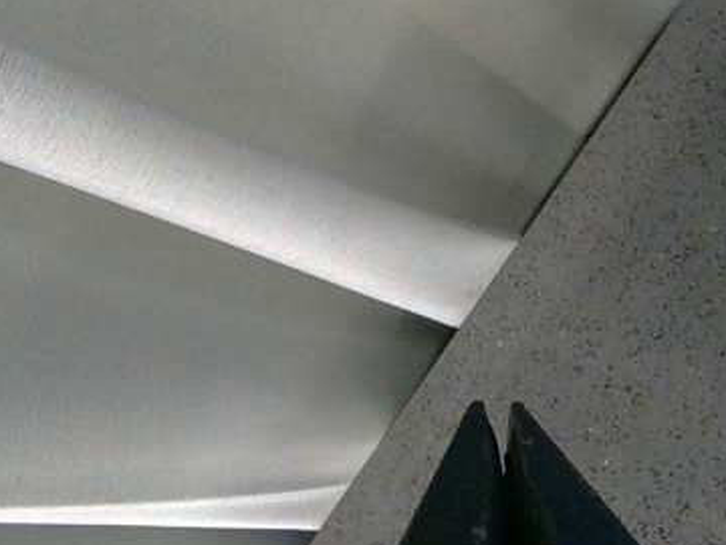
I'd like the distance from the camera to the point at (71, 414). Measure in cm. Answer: 28.9 cm
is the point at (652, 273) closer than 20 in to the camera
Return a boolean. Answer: true
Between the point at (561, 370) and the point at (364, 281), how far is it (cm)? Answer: 9.4 cm
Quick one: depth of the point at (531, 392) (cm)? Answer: 34.9 cm
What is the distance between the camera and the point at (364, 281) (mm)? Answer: 327 mm
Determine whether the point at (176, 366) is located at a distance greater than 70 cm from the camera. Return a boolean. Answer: false
